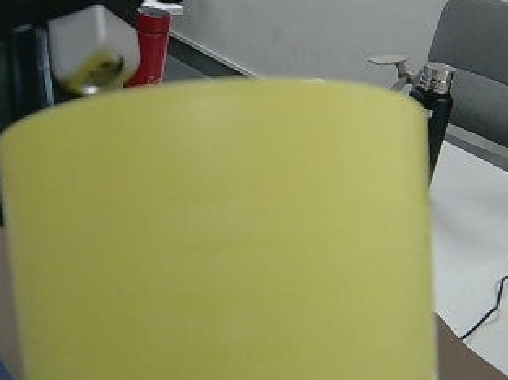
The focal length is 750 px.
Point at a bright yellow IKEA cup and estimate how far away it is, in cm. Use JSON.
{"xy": [221, 252], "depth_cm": 11.0}
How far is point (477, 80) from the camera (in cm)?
248.2
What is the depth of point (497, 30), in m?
2.48
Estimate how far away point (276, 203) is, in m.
0.11
